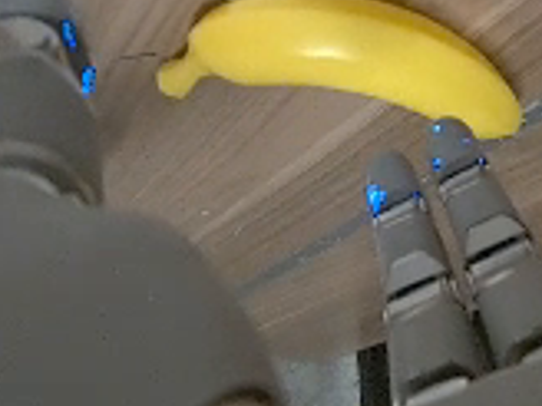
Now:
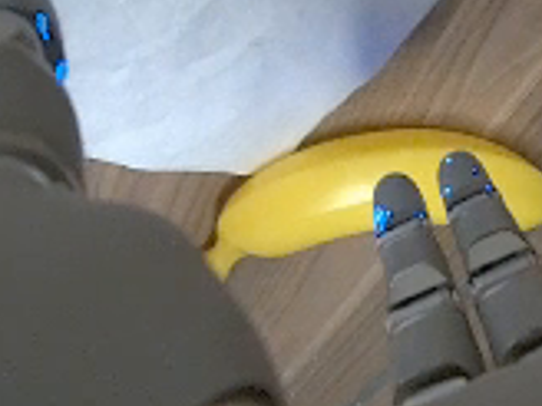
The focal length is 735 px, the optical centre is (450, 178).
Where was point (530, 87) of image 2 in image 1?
[518, 2]
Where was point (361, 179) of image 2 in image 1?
[339, 37]
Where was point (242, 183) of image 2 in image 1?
[222, 4]
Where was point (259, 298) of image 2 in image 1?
[221, 124]
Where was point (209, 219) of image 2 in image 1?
[184, 29]
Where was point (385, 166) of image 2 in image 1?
[358, 31]
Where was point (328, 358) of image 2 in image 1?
[281, 203]
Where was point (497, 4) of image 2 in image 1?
out of view
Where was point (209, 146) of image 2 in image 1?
out of view
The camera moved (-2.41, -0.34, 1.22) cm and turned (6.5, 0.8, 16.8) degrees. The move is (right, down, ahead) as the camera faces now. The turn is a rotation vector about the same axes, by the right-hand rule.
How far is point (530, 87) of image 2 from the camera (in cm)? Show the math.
In image 1: (518, 2)
Lens distortion: small, but non-square pixels can throw off triangulation
Estimated depth ≈ 30.1 cm
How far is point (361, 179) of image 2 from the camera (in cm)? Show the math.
In image 1: (339, 37)
Lens distortion: small, but non-square pixels can throw off triangulation
Estimated depth ≈ 27.5 cm
